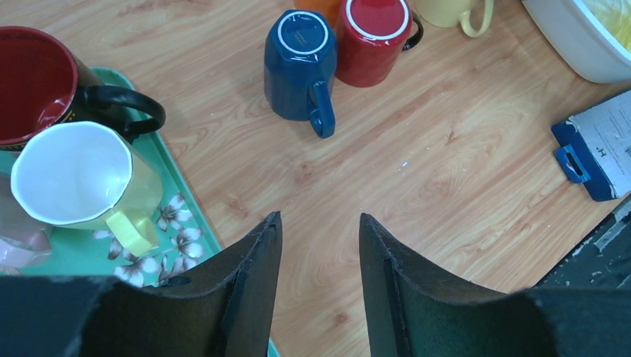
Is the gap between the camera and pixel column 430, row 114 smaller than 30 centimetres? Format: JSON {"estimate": false}
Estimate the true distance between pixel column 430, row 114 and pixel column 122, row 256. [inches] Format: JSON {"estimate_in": 15.7}
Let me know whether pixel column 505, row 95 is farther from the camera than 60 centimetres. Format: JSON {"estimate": false}
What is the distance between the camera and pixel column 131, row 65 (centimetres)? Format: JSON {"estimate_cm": 39.9}
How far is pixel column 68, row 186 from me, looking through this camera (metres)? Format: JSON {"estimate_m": 0.288}
